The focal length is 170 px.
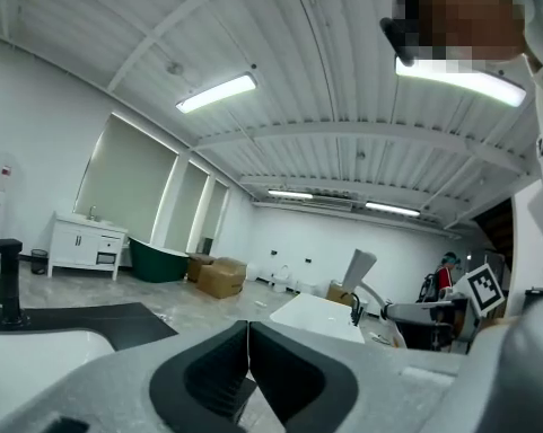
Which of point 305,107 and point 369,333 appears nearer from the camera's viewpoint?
point 305,107

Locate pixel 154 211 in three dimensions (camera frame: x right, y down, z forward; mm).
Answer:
(-2364, -155, 2981)

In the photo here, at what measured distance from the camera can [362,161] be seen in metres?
2.89

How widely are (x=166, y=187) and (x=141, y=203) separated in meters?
0.64

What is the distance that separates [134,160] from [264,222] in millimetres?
4082

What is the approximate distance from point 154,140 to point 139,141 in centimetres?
30.8

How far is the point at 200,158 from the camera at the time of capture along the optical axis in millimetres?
3819

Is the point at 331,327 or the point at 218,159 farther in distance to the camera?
the point at 218,159

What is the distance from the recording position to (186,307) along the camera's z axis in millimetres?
1960

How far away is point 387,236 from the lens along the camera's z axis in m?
4.19

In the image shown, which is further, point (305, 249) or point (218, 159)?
point (305, 249)

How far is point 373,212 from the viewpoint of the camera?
444.6cm

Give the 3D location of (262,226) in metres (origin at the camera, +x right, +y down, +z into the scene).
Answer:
(-0.296, 0.315, 5.658)

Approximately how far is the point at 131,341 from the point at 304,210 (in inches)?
197.86

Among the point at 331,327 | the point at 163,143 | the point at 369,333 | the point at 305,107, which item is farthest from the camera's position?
the point at 163,143

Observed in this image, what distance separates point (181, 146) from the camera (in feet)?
10.78

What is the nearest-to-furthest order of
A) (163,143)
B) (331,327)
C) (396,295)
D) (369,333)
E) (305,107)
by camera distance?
(331,327) → (305,107) → (369,333) → (163,143) → (396,295)

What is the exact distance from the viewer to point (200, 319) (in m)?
1.76

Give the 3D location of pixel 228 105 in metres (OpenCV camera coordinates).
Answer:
(-0.590, -1.672, 2.288)

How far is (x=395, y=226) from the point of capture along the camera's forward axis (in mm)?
4028

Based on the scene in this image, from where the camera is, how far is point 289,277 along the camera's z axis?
4741mm

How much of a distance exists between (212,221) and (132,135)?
2892mm

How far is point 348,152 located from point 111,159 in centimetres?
399.0
